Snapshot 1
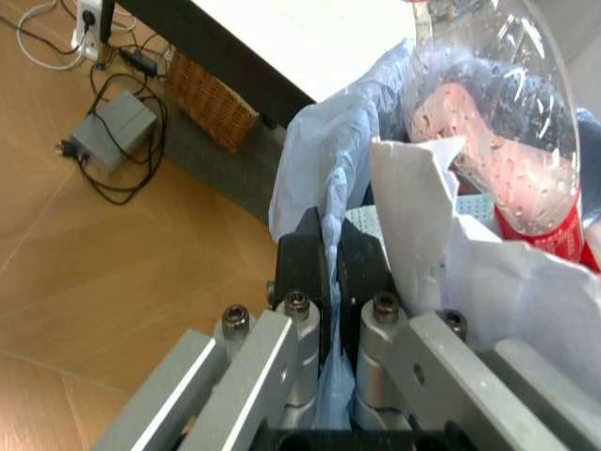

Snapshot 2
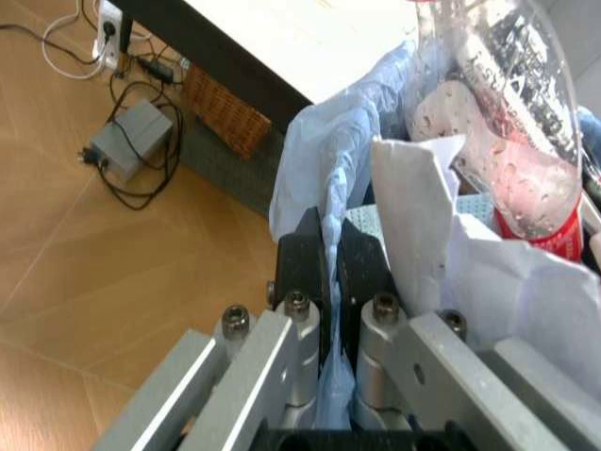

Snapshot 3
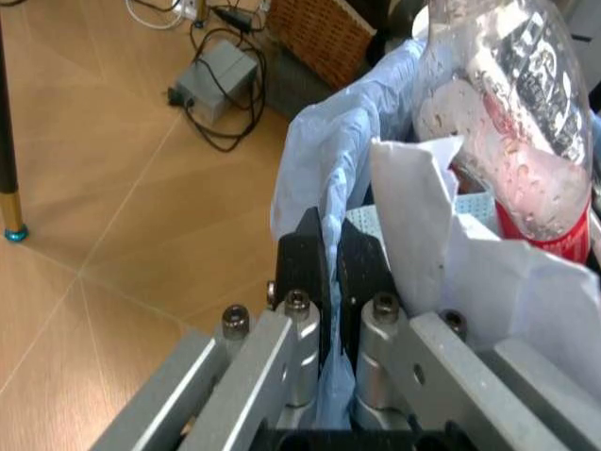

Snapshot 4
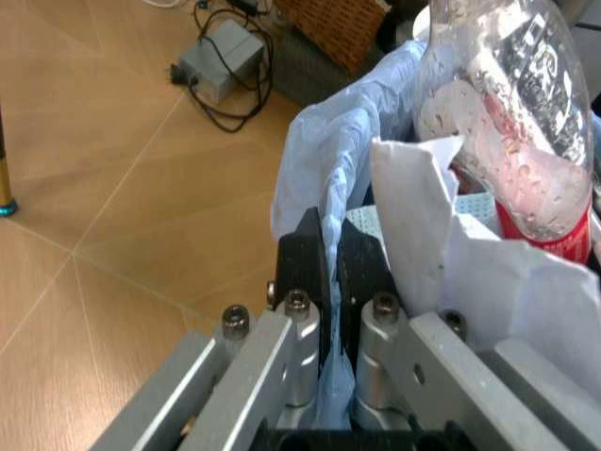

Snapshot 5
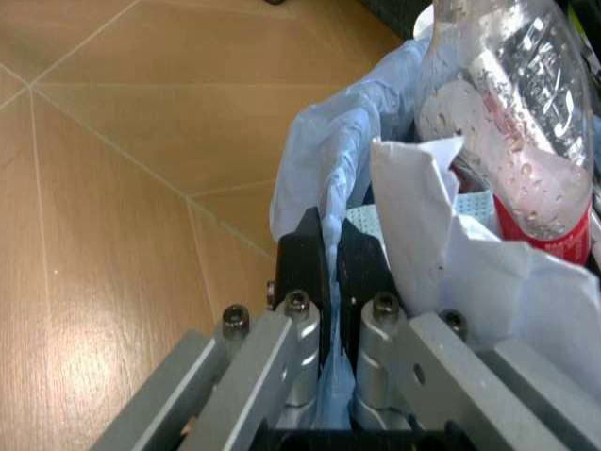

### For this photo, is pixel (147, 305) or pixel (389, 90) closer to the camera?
pixel (389, 90)

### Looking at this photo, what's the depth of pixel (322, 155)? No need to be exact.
13 cm

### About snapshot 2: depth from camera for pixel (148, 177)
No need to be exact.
101 cm

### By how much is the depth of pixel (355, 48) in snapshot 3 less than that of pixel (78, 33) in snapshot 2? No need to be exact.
26 cm

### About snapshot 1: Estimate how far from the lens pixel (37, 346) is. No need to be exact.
68 cm

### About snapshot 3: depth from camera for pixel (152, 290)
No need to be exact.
60 cm

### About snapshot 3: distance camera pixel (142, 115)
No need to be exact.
78 cm

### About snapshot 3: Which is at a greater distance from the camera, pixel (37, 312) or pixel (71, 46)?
pixel (71, 46)

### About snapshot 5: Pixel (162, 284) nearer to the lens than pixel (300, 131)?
no

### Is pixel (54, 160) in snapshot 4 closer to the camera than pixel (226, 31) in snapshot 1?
no

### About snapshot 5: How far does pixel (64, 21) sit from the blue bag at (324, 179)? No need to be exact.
45 cm

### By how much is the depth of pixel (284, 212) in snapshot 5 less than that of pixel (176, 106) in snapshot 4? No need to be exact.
62 cm

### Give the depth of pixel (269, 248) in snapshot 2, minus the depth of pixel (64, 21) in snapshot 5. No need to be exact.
75 cm

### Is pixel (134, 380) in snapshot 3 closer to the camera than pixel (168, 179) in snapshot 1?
yes

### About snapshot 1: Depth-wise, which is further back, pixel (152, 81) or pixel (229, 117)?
pixel (152, 81)

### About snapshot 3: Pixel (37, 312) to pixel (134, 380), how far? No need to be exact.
19 cm

